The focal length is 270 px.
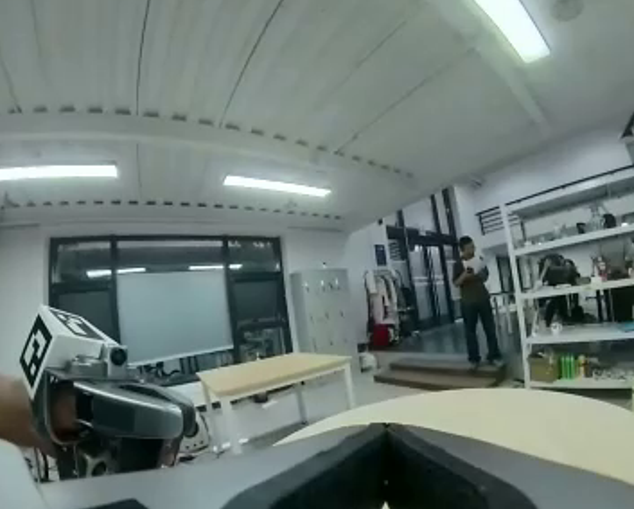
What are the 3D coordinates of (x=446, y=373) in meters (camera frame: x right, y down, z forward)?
(1.556, 1.466, 2.869)

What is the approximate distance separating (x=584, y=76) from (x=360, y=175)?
268.6cm

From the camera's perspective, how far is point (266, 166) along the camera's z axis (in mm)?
3372

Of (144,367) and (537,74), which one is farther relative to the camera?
(144,367)

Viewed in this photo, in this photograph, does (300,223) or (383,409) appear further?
(300,223)

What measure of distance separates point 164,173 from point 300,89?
1973mm

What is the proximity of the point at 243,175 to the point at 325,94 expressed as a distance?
1093mm

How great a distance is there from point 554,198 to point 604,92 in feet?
4.709

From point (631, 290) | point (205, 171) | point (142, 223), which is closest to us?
point (631, 290)

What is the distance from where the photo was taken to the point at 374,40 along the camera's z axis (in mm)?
1690

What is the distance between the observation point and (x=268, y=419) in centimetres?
294.1

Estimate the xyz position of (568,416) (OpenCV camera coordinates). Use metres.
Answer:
(0.611, 0.399, 0.412)

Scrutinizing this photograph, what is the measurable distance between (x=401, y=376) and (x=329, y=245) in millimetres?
2841

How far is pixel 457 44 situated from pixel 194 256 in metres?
4.431

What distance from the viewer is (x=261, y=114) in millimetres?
2444

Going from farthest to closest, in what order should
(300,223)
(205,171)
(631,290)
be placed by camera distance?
(300,223)
(205,171)
(631,290)

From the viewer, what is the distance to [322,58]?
6.128 feet

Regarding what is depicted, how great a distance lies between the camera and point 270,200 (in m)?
4.367

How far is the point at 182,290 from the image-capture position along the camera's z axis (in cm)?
431.7

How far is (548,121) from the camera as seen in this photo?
2179mm

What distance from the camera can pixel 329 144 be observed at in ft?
9.852

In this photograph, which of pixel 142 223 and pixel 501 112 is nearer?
pixel 501 112

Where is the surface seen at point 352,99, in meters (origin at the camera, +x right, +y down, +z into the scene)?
(0.264, -1.388, 2.308)
